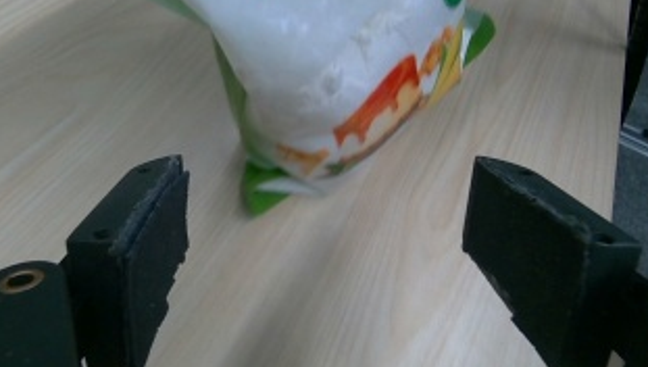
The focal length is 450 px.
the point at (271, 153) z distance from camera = 159 mm
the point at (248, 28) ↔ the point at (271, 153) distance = 52 mm
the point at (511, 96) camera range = 248 mm
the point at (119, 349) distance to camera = 69 mm
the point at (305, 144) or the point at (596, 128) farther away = The point at (596, 128)
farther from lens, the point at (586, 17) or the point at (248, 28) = The point at (586, 17)
